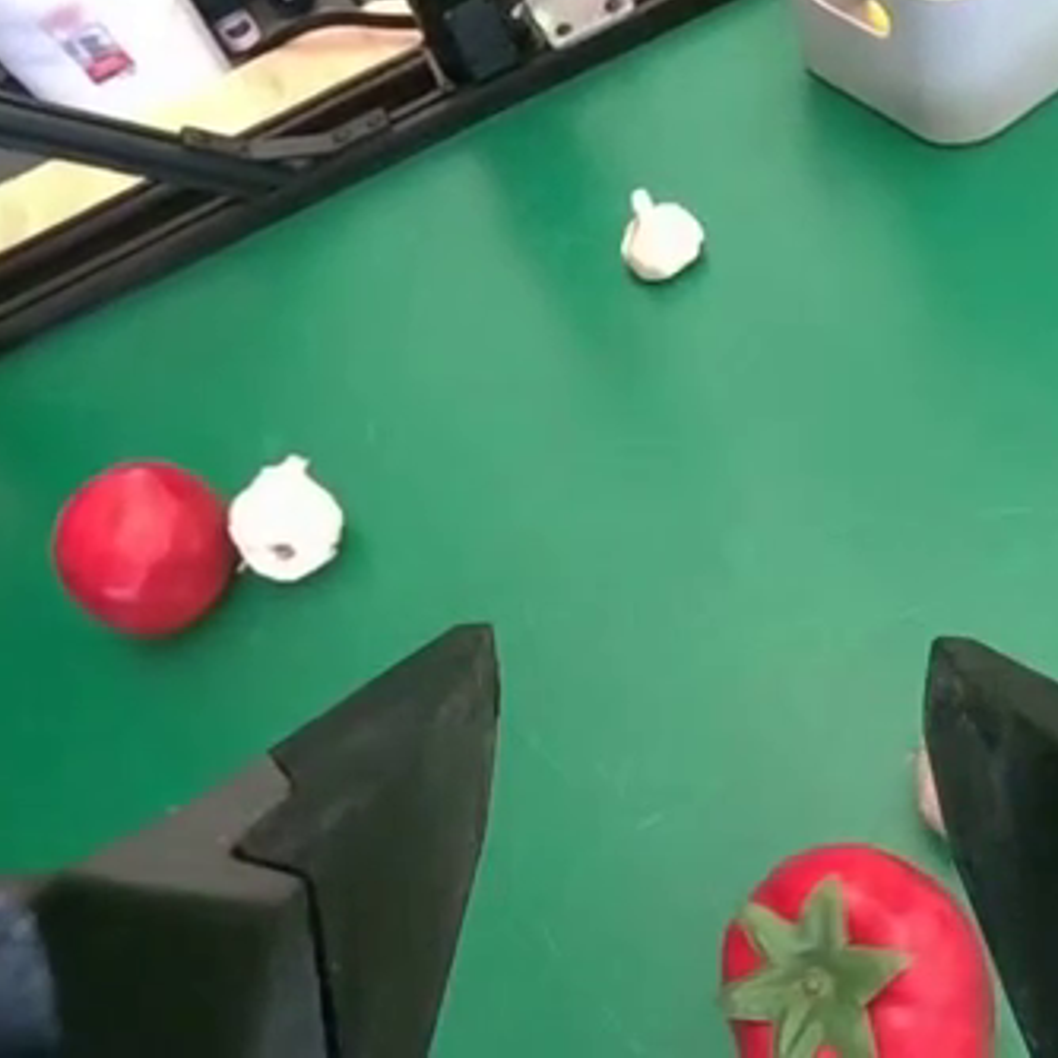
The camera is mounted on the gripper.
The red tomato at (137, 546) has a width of 6.7 centimeters.
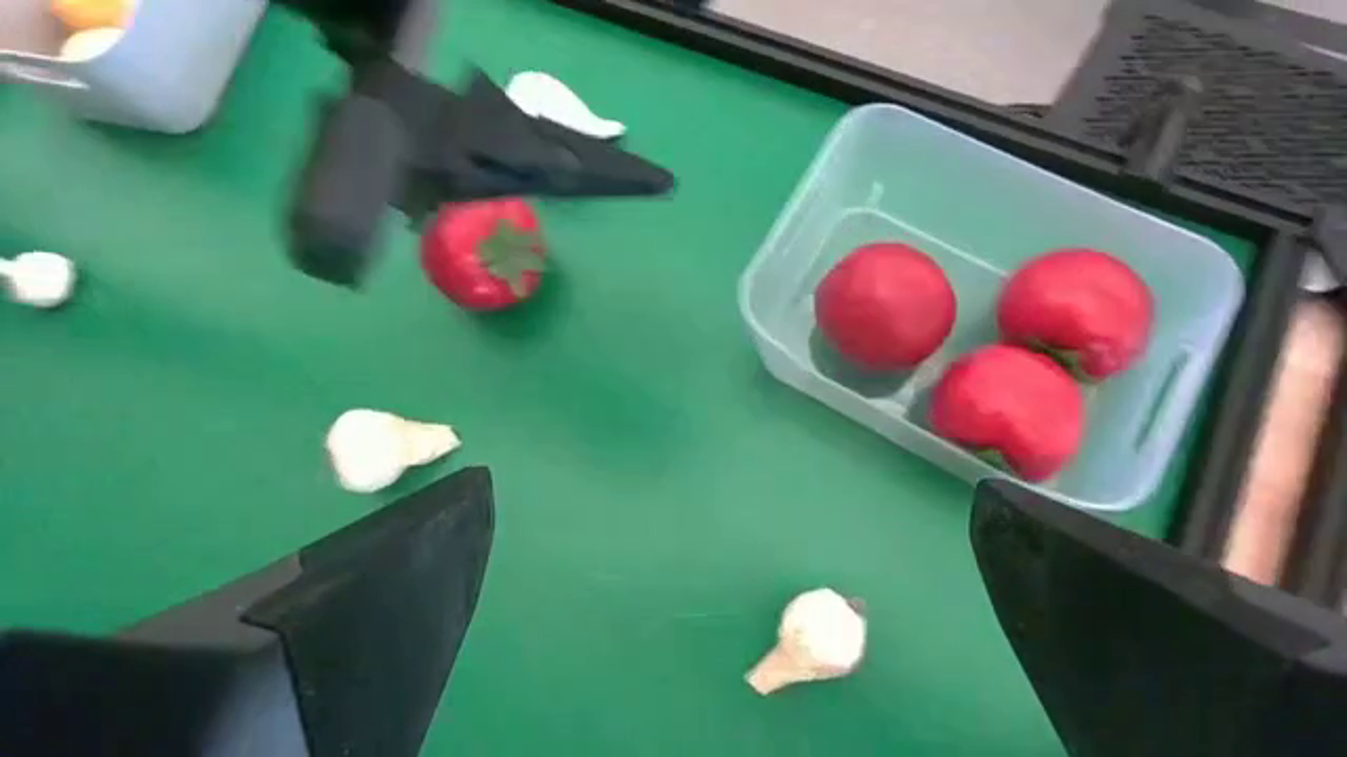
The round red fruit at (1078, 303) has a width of 6.6 centimeters.
